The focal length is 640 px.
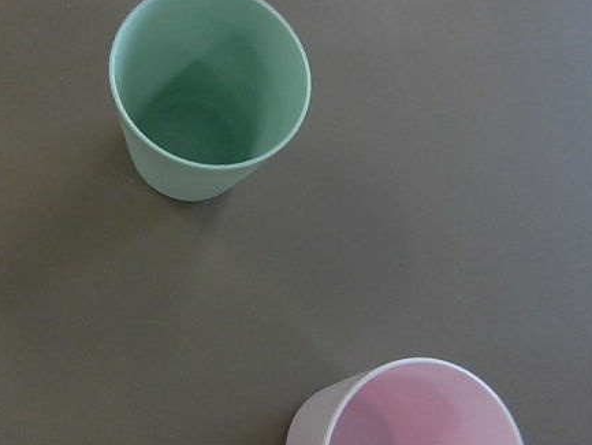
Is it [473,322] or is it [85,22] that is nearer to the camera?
[85,22]

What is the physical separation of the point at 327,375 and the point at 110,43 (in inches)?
8.08

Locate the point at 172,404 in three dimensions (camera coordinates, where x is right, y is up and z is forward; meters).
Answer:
(-0.057, -0.084, 0.295)

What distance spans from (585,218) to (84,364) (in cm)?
30.1

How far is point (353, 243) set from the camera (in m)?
0.34

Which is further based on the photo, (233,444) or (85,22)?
(85,22)

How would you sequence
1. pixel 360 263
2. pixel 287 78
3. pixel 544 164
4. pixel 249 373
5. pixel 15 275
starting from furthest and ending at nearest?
pixel 544 164 > pixel 360 263 > pixel 249 373 > pixel 15 275 > pixel 287 78

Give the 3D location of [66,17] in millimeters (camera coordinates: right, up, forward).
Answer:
(-120, 107, 326)

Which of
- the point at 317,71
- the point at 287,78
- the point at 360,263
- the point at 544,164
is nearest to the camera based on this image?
the point at 287,78

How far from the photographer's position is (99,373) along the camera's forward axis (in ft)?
0.95

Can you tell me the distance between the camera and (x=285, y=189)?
0.34m

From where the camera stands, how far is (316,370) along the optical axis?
0.32 m

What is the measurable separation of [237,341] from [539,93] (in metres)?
0.25

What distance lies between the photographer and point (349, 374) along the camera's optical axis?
324 millimetres

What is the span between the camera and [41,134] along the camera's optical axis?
0.31m

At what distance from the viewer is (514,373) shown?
352 mm

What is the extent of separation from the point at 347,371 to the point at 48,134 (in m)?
0.19

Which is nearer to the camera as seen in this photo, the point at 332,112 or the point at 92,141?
the point at 92,141

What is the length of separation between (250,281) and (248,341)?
3.0cm

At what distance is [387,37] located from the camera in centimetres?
38.4

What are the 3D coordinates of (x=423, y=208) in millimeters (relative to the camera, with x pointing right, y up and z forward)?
(72, 8, 361)

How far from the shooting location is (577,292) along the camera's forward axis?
37.8 centimetres

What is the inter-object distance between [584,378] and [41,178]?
31.1cm
